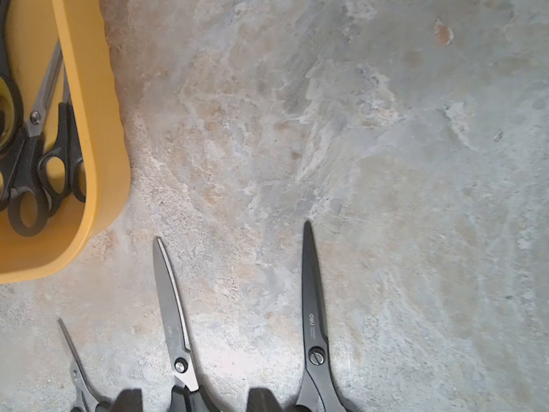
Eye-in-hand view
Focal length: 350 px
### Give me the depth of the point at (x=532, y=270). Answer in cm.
around 21.6 centimeters

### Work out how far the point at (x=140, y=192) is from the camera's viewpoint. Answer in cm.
around 22.2 centimeters

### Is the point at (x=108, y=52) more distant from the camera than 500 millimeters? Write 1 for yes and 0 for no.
0

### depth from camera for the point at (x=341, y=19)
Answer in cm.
around 20.0 centimeters

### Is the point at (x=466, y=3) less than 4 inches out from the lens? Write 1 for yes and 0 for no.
0

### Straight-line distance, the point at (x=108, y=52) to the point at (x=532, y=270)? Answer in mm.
around 263 millimeters

